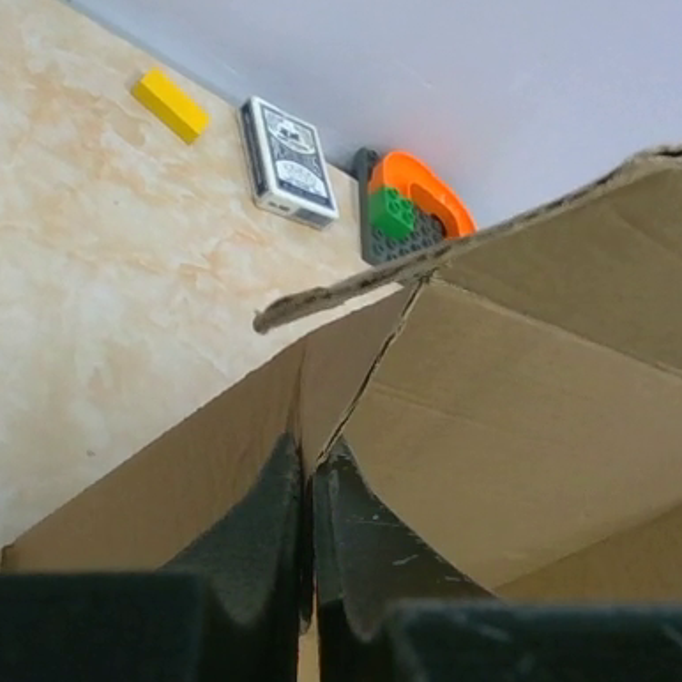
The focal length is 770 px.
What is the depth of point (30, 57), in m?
0.443
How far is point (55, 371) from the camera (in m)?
0.359
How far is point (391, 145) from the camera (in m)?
0.664
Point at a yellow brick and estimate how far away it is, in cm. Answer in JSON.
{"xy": [161, 98], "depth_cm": 49.1}
